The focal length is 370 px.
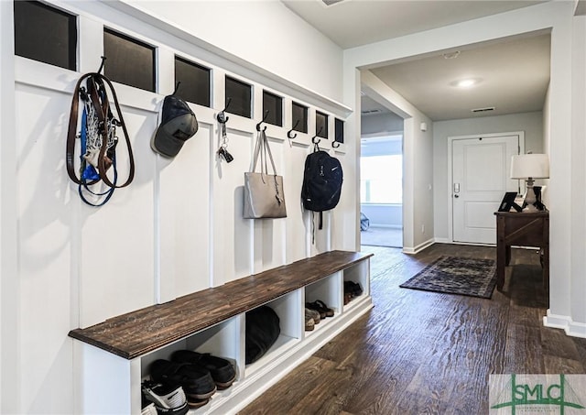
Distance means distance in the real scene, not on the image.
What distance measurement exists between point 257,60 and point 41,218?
1.55m

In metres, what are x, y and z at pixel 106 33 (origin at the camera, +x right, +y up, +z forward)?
(-0.76, 0.71, 1.51)

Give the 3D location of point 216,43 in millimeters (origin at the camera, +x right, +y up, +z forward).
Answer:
(-417, 893, 2012)

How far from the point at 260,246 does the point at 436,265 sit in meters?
3.23

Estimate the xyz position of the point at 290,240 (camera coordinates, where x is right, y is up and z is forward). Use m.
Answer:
(-0.02, -0.24, 2.64)

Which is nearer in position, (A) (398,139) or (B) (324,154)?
(B) (324,154)

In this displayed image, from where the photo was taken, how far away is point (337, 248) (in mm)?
3295

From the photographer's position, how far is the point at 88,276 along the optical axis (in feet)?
4.69

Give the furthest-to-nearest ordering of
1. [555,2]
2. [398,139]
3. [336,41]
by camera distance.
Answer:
[398,139]
[336,41]
[555,2]

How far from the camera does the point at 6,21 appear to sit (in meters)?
1.20

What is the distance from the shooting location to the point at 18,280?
123cm

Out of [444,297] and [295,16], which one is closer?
[295,16]

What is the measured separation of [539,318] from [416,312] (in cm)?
91

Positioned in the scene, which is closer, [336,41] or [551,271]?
[551,271]

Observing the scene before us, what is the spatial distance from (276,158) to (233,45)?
75 cm

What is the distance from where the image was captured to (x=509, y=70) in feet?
13.4

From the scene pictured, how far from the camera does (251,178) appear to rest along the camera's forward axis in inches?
85.9

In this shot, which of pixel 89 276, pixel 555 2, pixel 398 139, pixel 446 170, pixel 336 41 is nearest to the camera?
pixel 89 276

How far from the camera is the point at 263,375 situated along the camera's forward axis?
5.97ft

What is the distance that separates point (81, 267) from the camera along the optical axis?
1408 millimetres

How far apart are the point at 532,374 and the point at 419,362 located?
22.5 inches

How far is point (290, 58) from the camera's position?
265 centimetres

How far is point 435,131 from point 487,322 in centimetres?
494
